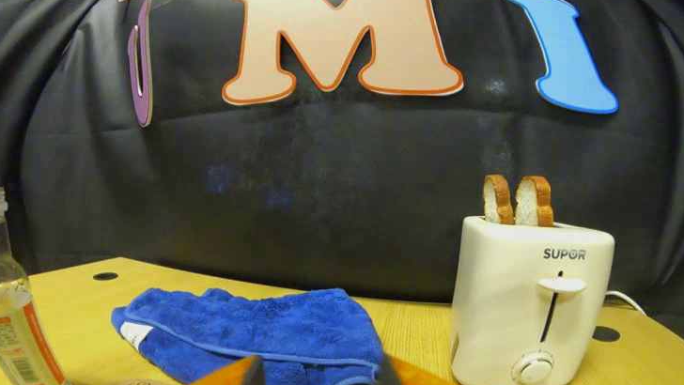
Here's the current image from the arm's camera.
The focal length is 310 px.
(1) Please tell me the depth of pixel (310, 280) as seen from the camera.
A: 0.508m B: 0.245m
Solution: A
(2) how far between the white toaster at (528, 305) and the crumpled blue cloth at (251, 333)
A: 0.157m B: 0.259m C: 0.425m
Solution: B
(3) Find the distance between pixel (127, 362) and pixel (310, 280).
A: 0.215m B: 0.902m C: 0.347m D: 0.560m
Solution: C
(4) In this picture, how far from the camera is the white toaster at (528, 305)?
A: 0.091m B: 0.184m C: 0.129m
Solution: B
(5) Work out how far pixel (461, 155) is from the camera's viewpoint.
A: 0.183m B: 0.121m C: 0.416m D: 0.276m
Solution: C
(6) Tell me the distance between pixel (285, 240) and pixel (142, 263).
A: 0.413m B: 1.997m C: 4.390m D: 0.908m
Solution: A
(7) Which object, pixel (470, 340) or the crumpled blue cloth at (251, 333), has more distance to the camera?
A: the crumpled blue cloth at (251, 333) B: pixel (470, 340)
Solution: A
(8) What distance is pixel (142, 263) from the camera at?
A: 0.979m B: 1.603m C: 0.597m
Solution: C
